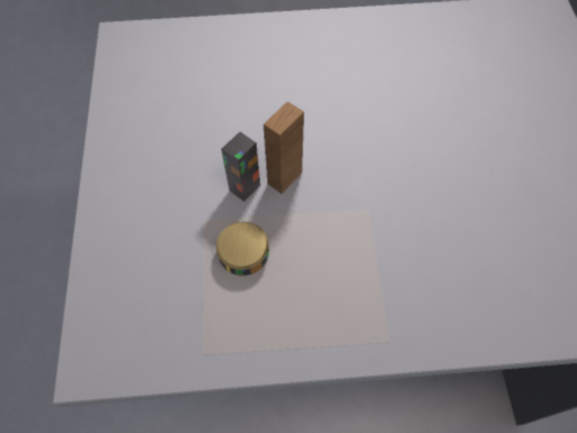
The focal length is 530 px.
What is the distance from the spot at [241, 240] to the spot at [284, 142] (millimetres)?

172

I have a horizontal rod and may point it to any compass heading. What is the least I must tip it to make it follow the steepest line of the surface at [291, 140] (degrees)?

90

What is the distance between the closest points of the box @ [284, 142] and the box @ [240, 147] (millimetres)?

12

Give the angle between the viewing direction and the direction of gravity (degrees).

28

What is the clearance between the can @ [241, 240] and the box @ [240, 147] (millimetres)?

55

